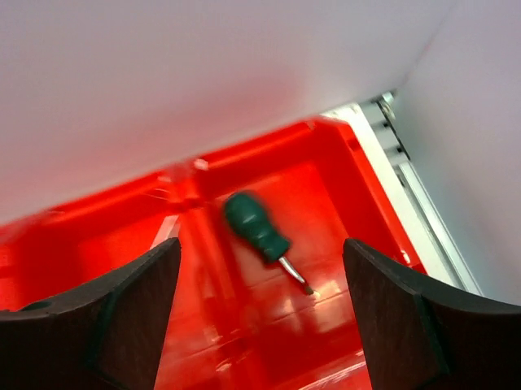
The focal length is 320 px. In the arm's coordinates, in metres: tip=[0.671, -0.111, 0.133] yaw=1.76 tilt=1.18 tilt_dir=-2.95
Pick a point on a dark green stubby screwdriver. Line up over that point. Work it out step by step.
Dark green stubby screwdriver: pixel (245, 213)
Going straight down, the gripper lands at: (263, 274)
Error right in the picture ~ -0.013 m
Error up in the picture ~ 0.043 m
Picture right, in the arm's axes = (cos(yaw), sin(yaw)) = (cos(1.76), sin(1.76)) = (-0.188, 0.982)
Picture up, in the arm's axes = (-sin(yaw), cos(yaw)) = (-0.982, -0.188)
Move = error right * picture right + error up * picture up = -0.013 * (-0.188, 0.982) + 0.043 * (-0.982, -0.188) = (-0.040, -0.021) m
New position = tip + move = (0.671, -0.111) + (-0.040, -0.021) = (0.631, -0.132) m
Length of the move = sqrt((-0.040)**2 + (-0.021)**2) = 0.045 m
Lined up to begin with (within 0.02 m)? 0.045 >= 0.02, so no
